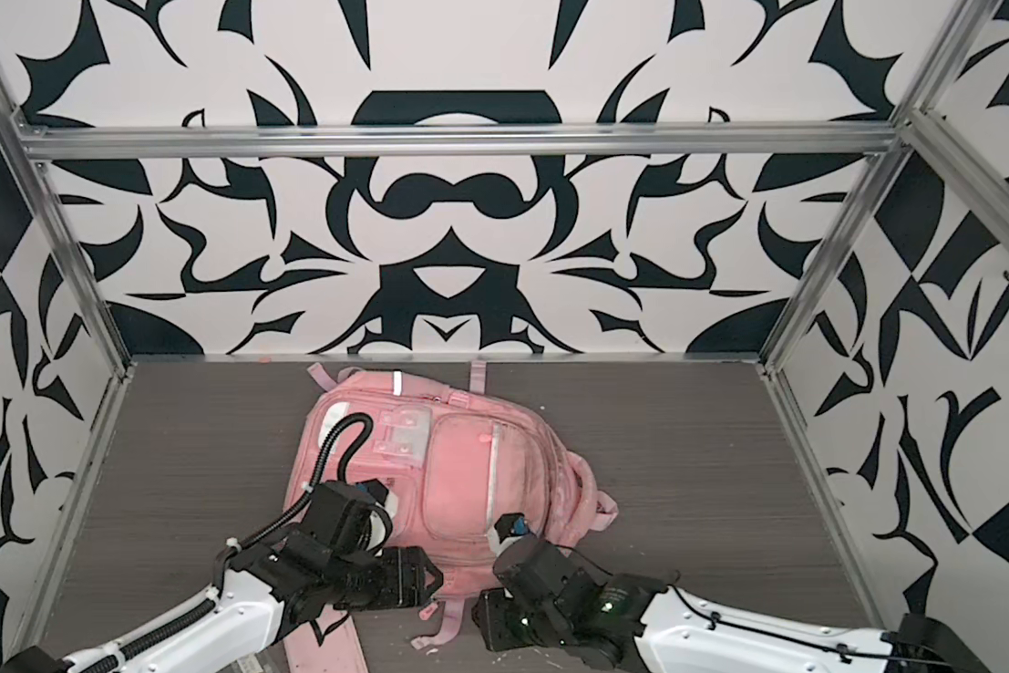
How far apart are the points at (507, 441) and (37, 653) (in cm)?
71.3
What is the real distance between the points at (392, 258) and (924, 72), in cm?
75.4
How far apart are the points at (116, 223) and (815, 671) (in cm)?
105.7
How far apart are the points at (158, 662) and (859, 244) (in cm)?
113.0
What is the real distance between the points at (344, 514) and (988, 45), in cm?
94.1
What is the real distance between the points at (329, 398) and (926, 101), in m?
0.914
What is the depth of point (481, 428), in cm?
106.5
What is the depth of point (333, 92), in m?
0.926
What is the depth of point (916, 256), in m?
0.934
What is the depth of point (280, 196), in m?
1.044
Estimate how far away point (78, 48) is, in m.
0.869
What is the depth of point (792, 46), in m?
0.881
